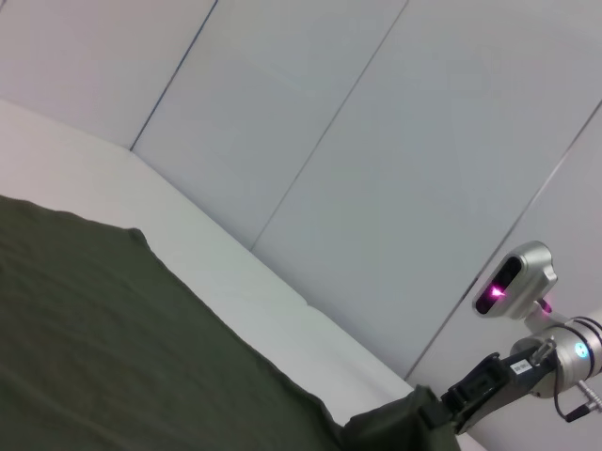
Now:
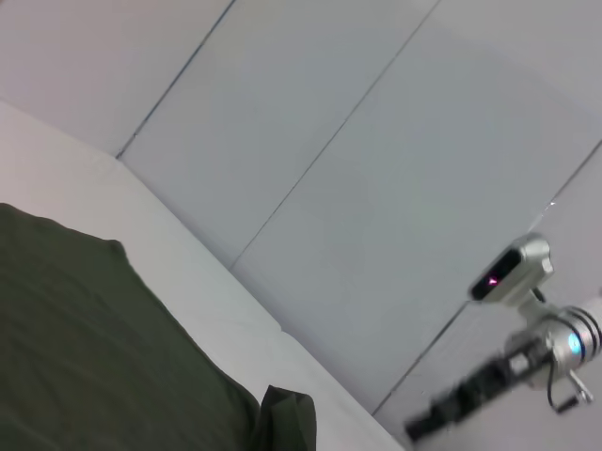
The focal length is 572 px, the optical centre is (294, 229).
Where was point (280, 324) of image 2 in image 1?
[306, 299]
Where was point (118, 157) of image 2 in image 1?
[131, 149]
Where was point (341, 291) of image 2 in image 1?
[363, 261]
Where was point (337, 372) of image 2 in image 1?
[366, 341]
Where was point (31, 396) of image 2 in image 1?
[66, 379]
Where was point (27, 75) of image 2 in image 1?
[33, 75]
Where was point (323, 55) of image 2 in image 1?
[324, 25]
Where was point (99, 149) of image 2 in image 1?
[111, 143]
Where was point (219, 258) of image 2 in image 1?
[239, 239]
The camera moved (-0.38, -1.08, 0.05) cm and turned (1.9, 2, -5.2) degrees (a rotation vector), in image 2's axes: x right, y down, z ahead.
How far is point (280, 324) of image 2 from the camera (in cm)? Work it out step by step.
Same point in image 1: (306, 299)
Lens distortion: small
Without the rotation = (306, 299) rotated by (-1.9, -2, 5.2) degrees = (279, 318)
Shift in y = 318 - 324 = -6 px, too small to triangulate
Estimated depth ~ 104.3 cm
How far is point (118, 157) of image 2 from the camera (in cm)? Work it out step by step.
Same point in image 1: (131, 149)
Lens distortion: small
Without the rotation = (131, 149) rotated by (-1.9, -2, 5.2) degrees = (117, 152)
Shift in y = 152 - 157 = -5 px, too small to triangulate
Estimated depth ~ 123.6 cm
